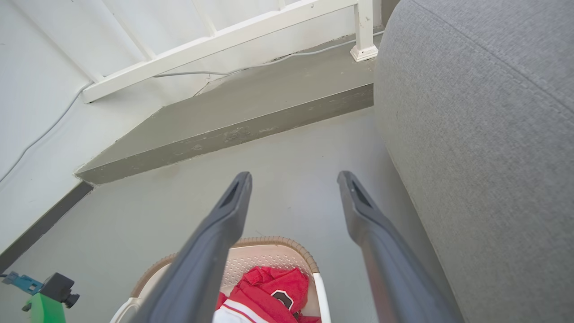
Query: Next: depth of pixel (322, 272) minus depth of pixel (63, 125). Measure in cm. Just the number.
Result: -25.6
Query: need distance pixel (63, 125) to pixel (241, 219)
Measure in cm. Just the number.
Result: 86.9
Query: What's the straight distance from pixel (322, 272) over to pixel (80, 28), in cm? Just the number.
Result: 88.1
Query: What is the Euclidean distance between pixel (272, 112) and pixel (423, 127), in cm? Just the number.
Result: 42.3
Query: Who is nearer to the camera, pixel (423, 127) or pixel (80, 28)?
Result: pixel (423, 127)
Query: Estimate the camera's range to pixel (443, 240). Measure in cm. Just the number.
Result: 22.1
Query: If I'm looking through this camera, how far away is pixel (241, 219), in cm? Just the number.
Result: 8.8
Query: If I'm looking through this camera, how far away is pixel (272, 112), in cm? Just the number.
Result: 59.2
